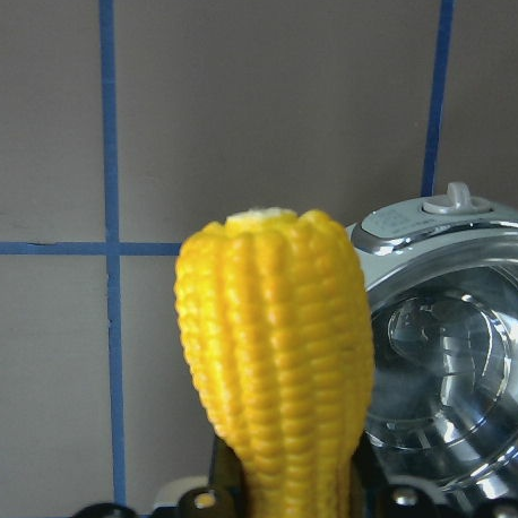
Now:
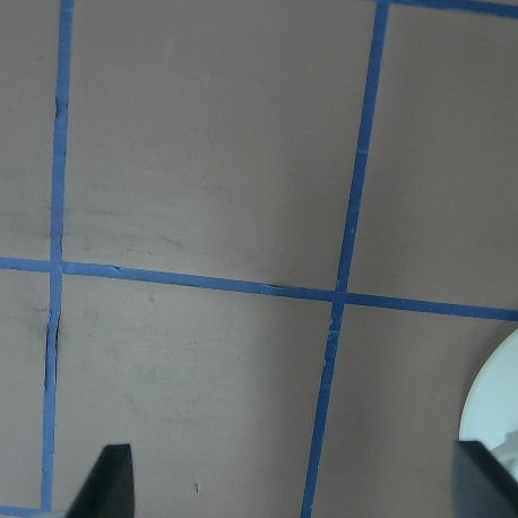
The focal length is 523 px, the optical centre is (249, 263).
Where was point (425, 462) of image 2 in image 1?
hidden
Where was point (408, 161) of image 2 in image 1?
[162, 88]
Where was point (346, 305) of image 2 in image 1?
[122, 257]
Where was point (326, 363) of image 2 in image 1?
[111, 324]
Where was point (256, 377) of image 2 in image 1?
[35, 348]
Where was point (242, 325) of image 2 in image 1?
[8, 291]
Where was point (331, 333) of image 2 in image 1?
[111, 289]
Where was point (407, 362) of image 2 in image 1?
hidden
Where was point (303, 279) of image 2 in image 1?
[68, 233]
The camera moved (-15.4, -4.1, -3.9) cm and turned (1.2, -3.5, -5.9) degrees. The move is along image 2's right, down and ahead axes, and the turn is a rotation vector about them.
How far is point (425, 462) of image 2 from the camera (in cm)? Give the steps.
Same point in image 1: hidden, so can't triangulate
Depth by eye ≈ 47.3 cm
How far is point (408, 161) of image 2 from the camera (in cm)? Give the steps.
Same point in image 1: (162, 88)
Lens distortion: small
Without the rotation = (162, 88) rotated by (-1.2, 3.5, 5.9) degrees = (213, 95)
Shift in x = 213 - 408 = -195 px
Pixels from centre = 213 - 249 = -36 px
Depth = (focal length * move right - pixels from centre * move ahead) / shift = (523 * (-15.4) - (-36) * (-3.9)) / (-195) = (-8054.2 - 140.4) / (-195) = -8194.6 / (-195) = 42.0 cm
